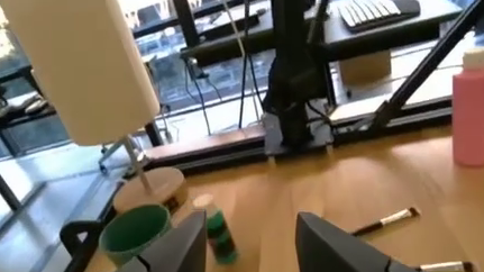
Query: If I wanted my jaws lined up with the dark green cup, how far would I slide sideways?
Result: left 11.0 cm
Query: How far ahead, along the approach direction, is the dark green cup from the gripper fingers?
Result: 30.1 cm
